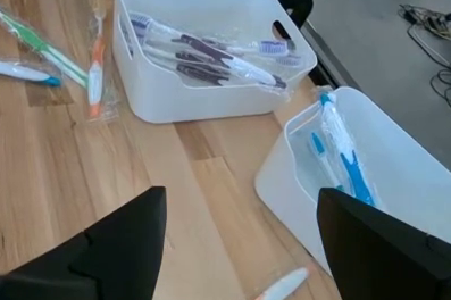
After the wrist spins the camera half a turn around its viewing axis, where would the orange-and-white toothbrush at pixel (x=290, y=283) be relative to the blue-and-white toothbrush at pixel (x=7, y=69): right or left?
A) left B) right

A)

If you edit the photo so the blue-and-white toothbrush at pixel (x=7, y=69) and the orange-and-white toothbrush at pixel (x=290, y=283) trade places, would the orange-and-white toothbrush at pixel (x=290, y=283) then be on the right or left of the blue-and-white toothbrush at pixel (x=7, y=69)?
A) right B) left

B)

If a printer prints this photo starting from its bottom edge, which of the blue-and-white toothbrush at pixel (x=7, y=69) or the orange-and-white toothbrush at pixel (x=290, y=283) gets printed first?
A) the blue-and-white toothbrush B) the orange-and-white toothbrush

B)

